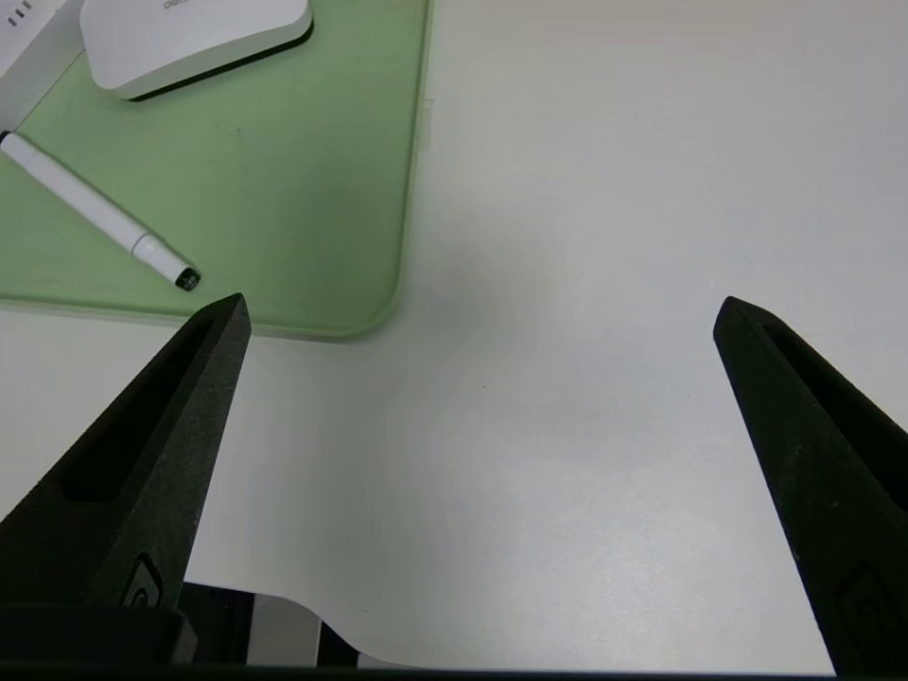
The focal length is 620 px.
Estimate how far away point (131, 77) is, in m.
0.339
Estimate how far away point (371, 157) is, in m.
0.347
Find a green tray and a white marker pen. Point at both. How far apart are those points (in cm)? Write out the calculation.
Green tray: at (255, 162), depth ≈ 35.5 cm
White marker pen: at (87, 201), depth ≈ 35.0 cm
Gap in the image plane ≈ 9.8 cm
Depth gap = 35.5 - 35.0 = 0.5 cm
Straight-line distance = √(gap in the image plane² + depth gap²) = √(9.8² + 0.5²) = 9.8 cm
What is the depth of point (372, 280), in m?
0.340
